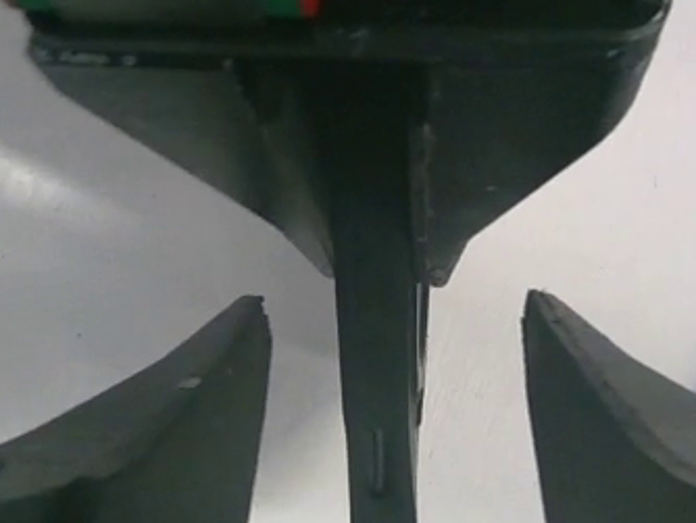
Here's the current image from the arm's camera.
Query: Which is the more faraway one, pixel (x=394, y=336) or pixel (x=580, y=453)?
1. pixel (x=394, y=336)
2. pixel (x=580, y=453)
Result: 1
Query: Which is the more faraway one, pixel (x=486, y=267) or pixel (x=565, y=324)?
1. pixel (x=565, y=324)
2. pixel (x=486, y=267)
Result: 2
Query: Which is the more faraway one, pixel (x=69, y=315) or pixel (x=155, y=438)?
1. pixel (x=155, y=438)
2. pixel (x=69, y=315)
Result: 2
Query: How far away from the viewer does pixel (x=286, y=503) sit?
1. 52.1 cm
2. 112.8 cm
3. 24.1 cm
Result: 3
Query: Measure pixel (x=565, y=324) to pixel (x=394, y=336), straight line.
Result: 2.7 cm
Query: How far do you reckon pixel (x=286, y=503) is from pixel (x=155, y=438)?
1. 15.8 cm
2. 33.7 cm
3. 10.8 cm
4. 23.1 cm
Result: 1
